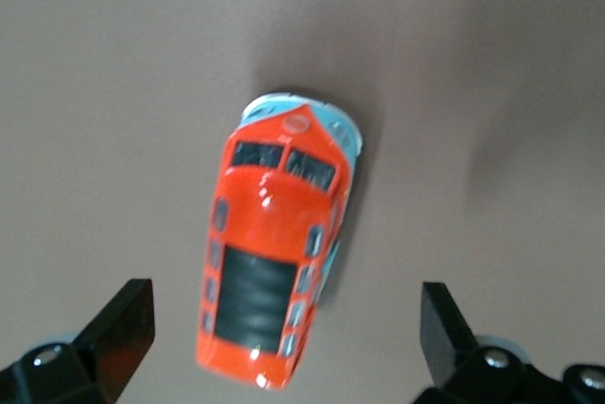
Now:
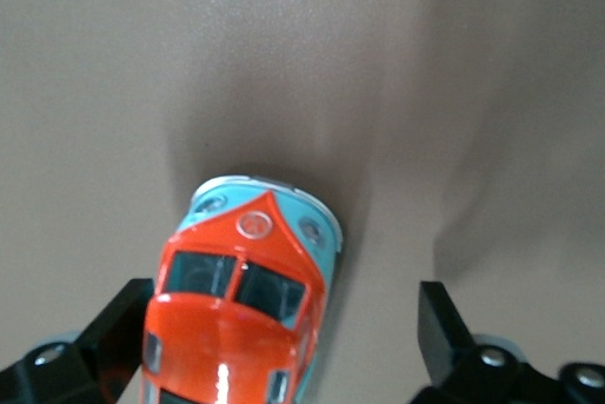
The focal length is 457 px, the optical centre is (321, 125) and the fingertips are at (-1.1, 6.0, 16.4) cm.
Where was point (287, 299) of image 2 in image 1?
[322, 174]
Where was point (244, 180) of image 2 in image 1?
[286, 96]
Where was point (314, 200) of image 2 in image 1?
[341, 113]
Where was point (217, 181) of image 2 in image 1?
[265, 97]
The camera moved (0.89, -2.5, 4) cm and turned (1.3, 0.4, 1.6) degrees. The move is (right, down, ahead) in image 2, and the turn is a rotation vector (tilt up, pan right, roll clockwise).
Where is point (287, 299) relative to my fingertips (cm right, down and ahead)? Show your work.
Match in image 1: (322, 174)
Lens distortion: small
Corrected for the turn = (322, 174) rotated by (-1.3, -0.4, -1.6) degrees = (320, 185)
Parallax in y = 185 - 299 = -114 px
Pixels from centre = 185 - 125 = 60 px
Depth = (focal length * move down - pixels from centre * move ahead) / parallax = (457 * (-2.5) - 60 * 4) / (-114) = (-1142.5 - 240) / (-114) = -1382.5 / (-114) = 12.1 cm
Right of the camera = (x - centre x) * depth / focal length = (287 - 321) * 12.1 / 457 = -0.9 cm
Down from the camera = (y - centre y) * depth / focal length = (299 - 125) * 12.1 / 457 = 4.6 cm
Offset = (right, down, depth) - fingertips = (-0.9, 4.6, 12.1) - (-1.1, 6.0, 16.4) = (0.2, -1.4, -4.3) cm
Between the fingers? no
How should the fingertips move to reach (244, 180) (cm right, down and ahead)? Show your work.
Match in image 1: (286, 96)
Lens distortion: small
Corrected for the turn = (286, 96) rotated by (-1.3, -0.4, -1.6) degrees = (282, 107)
Parallax in y = 107 - 180 = -73 px
Pixels from centre = 107 - 125 = -18 px
Depth = (focal length * move down - pixels from centre * move ahead) / parallax = (457 * (-2.5) - (-18) * 4) / (-73) = (-1142.5 - (-72)) / (-73) = -1070.5 / (-73) = 14.7 cm
Right of the camera = (x - centre x) * depth / focal length = (244 - 321) * 14.7 / 457 = -2.5 cm
Down from the camera = (y - centre y) * depth / focal length = (180 - 125) * 14.7 / 457 = 1.8 cm
Offset = (right, down, depth) - fingertips = (-2.5, 1.8, 14.7) - (-1.1, 6.0, 16.4) = (-1.4, -4.2, -1.7) cm
Between the fingers? no
